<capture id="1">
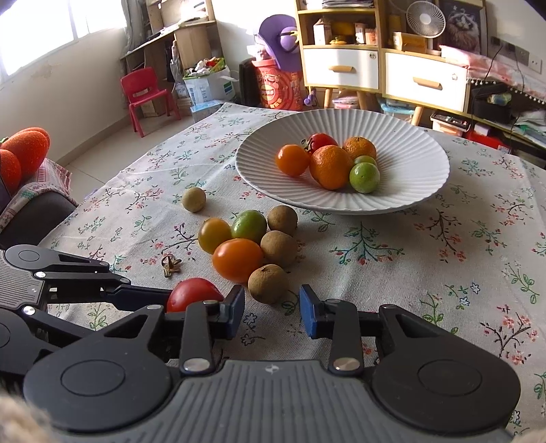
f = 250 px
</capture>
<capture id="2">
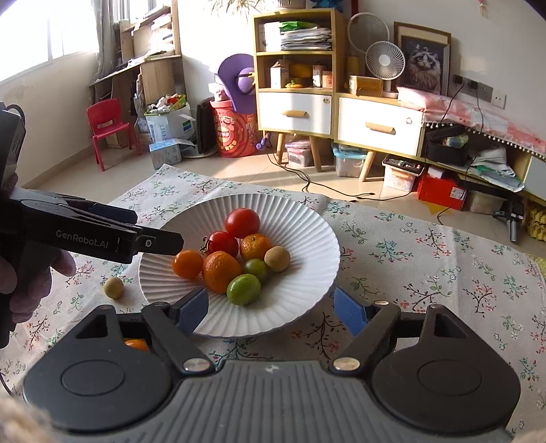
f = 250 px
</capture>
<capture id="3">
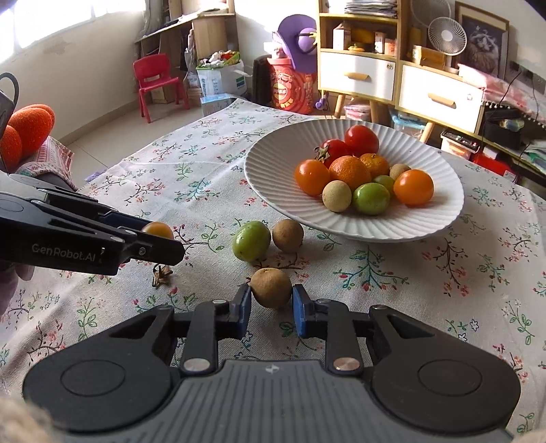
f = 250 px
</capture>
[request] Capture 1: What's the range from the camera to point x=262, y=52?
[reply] Estimated at 1159 millimeters.
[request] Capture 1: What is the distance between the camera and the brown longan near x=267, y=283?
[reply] The depth is 155 millimeters.
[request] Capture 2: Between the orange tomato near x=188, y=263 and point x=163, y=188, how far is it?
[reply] Looks like 280 millimeters.
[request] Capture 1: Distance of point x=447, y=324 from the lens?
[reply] It's about 125 millimeters away.
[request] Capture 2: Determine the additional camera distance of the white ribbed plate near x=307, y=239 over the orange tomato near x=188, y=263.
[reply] I'd say 38 millimeters.
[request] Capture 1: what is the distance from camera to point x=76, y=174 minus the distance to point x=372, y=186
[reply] It's 1192 millimeters deeper.
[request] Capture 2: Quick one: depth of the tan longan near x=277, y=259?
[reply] It's 254 millimeters away.
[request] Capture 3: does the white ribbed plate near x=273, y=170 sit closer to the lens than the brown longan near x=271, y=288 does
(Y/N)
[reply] N
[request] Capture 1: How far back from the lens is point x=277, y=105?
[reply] 1301 millimeters from the camera.
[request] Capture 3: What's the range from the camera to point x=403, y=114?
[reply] 958 millimeters or so.
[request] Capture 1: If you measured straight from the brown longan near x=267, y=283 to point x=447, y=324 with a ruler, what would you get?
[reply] Around 121 millimeters.
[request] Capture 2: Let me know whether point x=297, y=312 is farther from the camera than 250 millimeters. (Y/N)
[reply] N
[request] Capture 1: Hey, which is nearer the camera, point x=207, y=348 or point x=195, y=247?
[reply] The closer one is point x=207, y=348.
